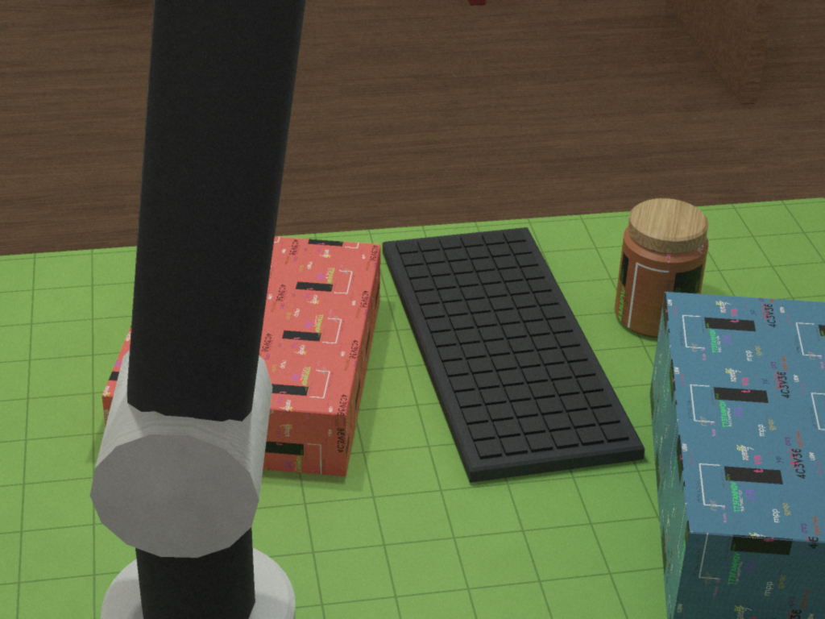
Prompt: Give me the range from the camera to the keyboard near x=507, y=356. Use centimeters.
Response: 118.2

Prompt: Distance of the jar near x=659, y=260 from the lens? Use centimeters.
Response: 118.7

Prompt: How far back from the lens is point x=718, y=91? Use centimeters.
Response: 342.8

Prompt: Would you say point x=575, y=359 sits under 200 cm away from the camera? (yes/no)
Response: Yes

